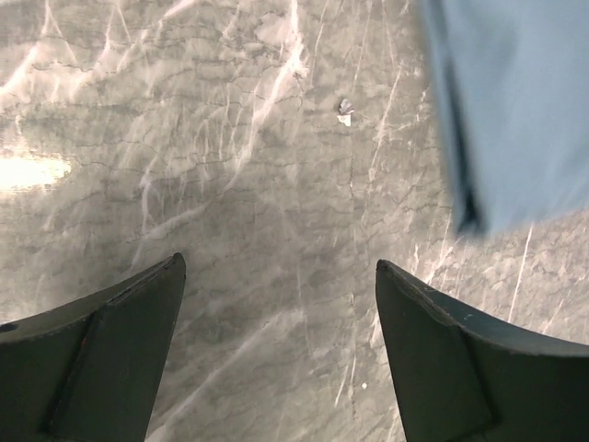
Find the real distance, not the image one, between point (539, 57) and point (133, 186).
13.0 inches.

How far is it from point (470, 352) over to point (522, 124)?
11.2 inches.

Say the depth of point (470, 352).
2.7 inches.

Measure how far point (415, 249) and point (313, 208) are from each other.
3.3 inches.

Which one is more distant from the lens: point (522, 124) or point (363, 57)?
Point (522, 124).

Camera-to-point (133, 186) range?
5.8 inches.

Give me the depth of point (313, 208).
7.6 inches.

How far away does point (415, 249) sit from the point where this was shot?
9.2 inches.

